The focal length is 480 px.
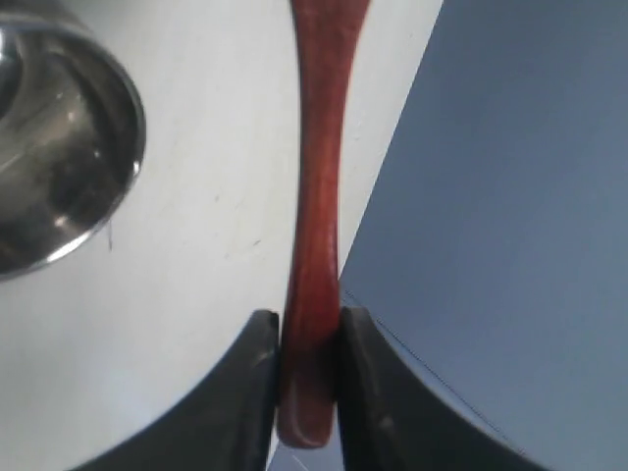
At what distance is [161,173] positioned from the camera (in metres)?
0.26

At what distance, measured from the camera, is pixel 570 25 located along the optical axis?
1.846 feet

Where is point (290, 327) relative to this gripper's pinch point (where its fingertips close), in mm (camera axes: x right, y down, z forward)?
(-4, -8, -16)

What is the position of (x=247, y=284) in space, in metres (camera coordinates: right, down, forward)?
(-0.055, 0.058, 0.407)

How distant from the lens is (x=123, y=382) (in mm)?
346

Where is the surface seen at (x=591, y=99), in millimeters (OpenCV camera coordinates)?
(331, -138, 581)

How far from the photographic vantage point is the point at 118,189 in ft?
0.46

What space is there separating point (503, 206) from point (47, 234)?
67.3cm

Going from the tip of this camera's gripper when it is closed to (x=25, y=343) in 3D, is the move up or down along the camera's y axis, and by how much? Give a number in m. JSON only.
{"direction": "down", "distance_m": 0.035}

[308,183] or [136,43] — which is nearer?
[308,183]

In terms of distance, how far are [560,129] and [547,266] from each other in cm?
20.4

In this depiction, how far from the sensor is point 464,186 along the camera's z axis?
2.411 ft

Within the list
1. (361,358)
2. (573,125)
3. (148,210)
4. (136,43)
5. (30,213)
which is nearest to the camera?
(361,358)

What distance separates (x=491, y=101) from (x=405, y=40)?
0.32 m

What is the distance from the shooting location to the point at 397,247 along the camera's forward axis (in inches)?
34.21

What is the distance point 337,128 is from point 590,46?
1.919 ft

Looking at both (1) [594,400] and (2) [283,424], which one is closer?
(2) [283,424]

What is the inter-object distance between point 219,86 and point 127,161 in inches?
5.01

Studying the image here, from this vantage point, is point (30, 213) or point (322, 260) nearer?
point (322, 260)

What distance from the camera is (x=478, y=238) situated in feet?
2.48

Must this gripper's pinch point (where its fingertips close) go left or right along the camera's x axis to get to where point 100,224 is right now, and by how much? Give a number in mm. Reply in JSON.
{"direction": "left", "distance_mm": 60}

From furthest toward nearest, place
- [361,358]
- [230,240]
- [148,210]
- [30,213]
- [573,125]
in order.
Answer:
1. [573,125]
2. [230,240]
3. [148,210]
4. [30,213]
5. [361,358]

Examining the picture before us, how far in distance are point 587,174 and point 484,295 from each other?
0.26 metres

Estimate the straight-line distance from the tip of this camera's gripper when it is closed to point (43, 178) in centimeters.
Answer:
8.9

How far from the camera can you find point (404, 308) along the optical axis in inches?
36.22

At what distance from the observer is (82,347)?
0.29 meters

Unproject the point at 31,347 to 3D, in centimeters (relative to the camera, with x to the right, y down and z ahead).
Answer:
(-14.9, 7.0, 25.8)
